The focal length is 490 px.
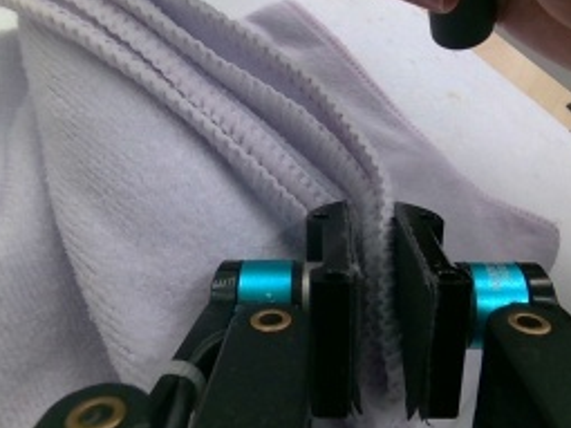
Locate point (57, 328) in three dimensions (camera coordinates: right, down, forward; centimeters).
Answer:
(-5.4, 2.7, 12.0)

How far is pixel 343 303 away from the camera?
75 millimetres

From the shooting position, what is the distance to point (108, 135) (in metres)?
0.108

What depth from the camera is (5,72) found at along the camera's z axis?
0.179m

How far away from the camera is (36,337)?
117 mm

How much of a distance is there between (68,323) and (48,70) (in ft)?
0.196

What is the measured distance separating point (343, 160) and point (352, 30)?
211mm

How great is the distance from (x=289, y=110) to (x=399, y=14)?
25.9cm

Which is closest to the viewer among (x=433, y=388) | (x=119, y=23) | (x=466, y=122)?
(x=433, y=388)

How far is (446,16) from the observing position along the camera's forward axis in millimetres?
166

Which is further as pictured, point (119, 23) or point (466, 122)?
point (466, 122)

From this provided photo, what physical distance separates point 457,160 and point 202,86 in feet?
0.585

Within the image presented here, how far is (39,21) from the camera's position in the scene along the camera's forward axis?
0.408ft

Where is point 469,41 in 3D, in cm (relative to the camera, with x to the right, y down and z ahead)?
(6.7, -6.3, 17.4)

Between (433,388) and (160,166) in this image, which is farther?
(160,166)

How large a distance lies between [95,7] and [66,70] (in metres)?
0.025

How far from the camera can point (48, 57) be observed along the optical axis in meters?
0.118

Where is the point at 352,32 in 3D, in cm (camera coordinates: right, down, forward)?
(4.3, -11.3, 30.3)

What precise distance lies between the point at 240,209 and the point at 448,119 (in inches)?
8.13

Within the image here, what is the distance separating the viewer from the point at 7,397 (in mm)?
106

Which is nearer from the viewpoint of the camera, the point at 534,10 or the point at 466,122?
the point at 534,10

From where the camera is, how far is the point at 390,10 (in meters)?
0.338

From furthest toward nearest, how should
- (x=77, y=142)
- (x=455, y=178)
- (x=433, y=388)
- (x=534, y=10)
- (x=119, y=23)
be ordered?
1. (x=455, y=178)
2. (x=534, y=10)
3. (x=119, y=23)
4. (x=77, y=142)
5. (x=433, y=388)
